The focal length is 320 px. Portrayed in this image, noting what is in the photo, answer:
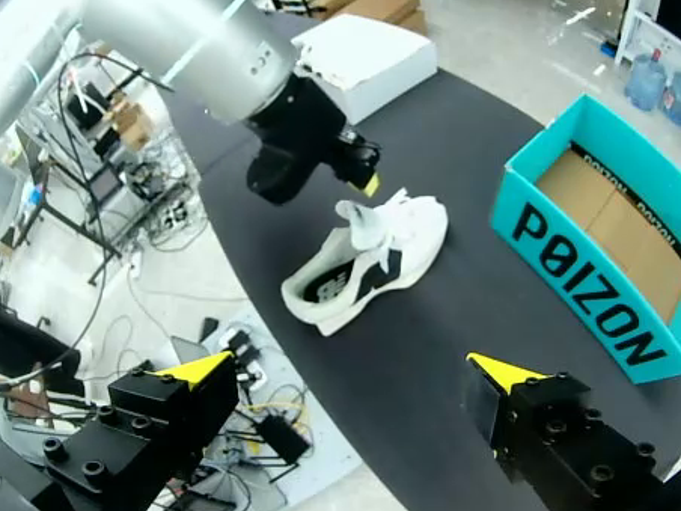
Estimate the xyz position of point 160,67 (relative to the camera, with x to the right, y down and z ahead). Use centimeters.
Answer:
(-13.5, -13.8, 17.9)

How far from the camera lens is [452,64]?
1.841 meters

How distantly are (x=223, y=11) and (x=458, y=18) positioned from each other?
2970mm

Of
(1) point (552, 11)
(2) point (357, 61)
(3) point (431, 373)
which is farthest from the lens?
(1) point (552, 11)

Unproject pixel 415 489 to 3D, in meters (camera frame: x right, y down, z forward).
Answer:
(0.107, 0.350, 0.374)

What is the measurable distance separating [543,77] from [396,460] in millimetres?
2345

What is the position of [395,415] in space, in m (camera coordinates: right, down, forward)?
(0.080, 0.239, 0.430)

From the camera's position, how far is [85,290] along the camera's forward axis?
6.075 feet

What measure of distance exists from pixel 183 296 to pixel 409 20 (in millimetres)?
2331

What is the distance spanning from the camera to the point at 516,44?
5.969 ft

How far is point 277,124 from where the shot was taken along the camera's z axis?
26.4cm

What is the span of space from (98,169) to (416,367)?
7.160 ft

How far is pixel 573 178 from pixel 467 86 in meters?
0.352

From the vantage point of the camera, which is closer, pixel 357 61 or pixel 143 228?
pixel 357 61

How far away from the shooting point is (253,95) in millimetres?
218

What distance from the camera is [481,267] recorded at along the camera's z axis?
487 mm

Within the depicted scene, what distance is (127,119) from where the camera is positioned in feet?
7.545

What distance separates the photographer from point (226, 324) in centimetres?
130.3

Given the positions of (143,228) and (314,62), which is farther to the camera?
(143,228)

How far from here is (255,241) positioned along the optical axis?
0.623 metres

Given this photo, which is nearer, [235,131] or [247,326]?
[235,131]

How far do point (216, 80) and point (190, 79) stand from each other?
0.067ft

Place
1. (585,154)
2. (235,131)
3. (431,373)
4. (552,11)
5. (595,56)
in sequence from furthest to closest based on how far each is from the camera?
(552,11) > (595,56) > (235,131) > (585,154) > (431,373)
